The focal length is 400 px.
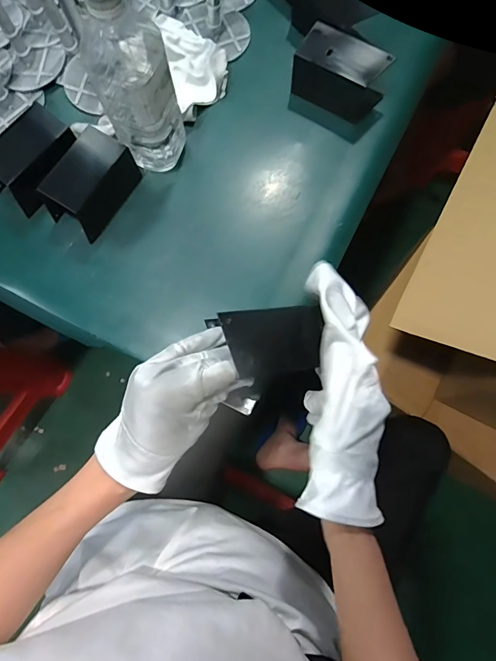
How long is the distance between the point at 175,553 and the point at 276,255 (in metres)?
0.339

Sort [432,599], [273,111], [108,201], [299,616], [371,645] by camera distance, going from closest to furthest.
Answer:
[371,645] < [299,616] < [108,201] < [273,111] < [432,599]

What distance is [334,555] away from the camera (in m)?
0.308

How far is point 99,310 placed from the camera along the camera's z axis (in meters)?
0.469

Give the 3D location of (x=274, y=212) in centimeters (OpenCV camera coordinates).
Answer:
(3.2, -14.3, 48.8)

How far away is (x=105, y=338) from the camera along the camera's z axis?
467 millimetres

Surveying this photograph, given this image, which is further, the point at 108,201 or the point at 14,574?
the point at 108,201

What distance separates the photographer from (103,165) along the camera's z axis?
0.433 m

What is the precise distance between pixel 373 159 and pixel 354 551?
0.433 m

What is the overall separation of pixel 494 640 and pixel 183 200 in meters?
1.534

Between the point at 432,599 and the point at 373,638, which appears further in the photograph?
the point at 432,599

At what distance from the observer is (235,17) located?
544 millimetres

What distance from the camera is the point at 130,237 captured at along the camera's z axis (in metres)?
0.480

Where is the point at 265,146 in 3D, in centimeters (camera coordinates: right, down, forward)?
(2.2, -23.0, 50.4)

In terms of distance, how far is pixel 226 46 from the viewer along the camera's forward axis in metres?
0.531

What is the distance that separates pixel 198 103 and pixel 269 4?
0.634 ft

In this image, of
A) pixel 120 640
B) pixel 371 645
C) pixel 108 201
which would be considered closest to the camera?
pixel 120 640

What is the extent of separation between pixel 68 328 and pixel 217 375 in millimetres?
242

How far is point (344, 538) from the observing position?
302mm

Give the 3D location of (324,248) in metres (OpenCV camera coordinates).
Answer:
(0.091, -0.097, 0.479)

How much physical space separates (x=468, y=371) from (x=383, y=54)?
55.4 centimetres

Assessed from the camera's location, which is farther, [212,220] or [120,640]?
[212,220]

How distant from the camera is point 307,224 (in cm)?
48.5
